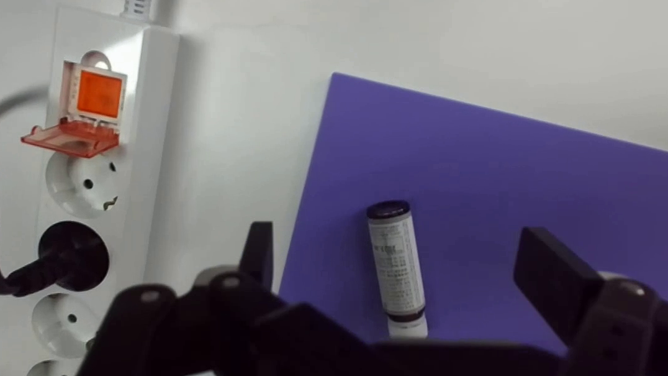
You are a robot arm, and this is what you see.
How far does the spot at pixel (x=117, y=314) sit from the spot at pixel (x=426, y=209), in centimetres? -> 19.2 cm
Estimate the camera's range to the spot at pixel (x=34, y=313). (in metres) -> 0.250 m
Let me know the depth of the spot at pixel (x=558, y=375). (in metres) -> 0.080 m
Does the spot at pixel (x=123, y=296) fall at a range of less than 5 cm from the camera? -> No
